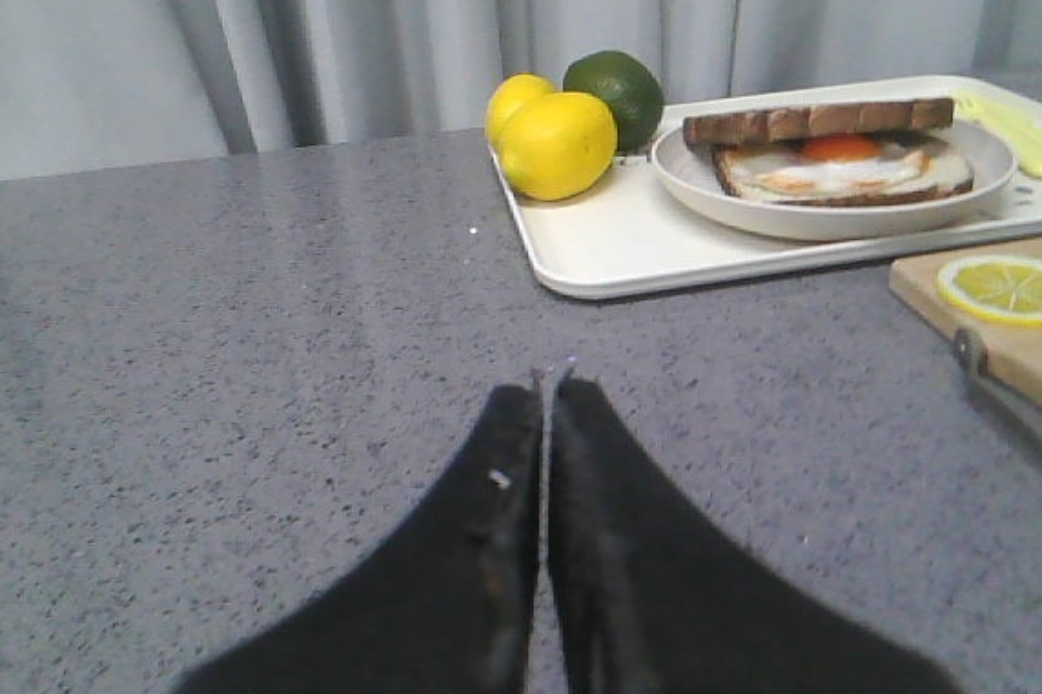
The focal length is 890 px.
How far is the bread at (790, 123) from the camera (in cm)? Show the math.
True size ≈ 15.4 cm
Endpoints: (683, 132), (954, 110)
Size in pixels = sqrt((954 - 683)^2 + (132 - 110)^2) = 272 px
Distance from the camera = focal length * true size / size in pixels = 890 * 15.4 / 272 = 50.4 cm
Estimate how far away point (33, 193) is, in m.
0.65
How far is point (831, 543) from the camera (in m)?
0.28
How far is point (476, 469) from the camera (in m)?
0.10
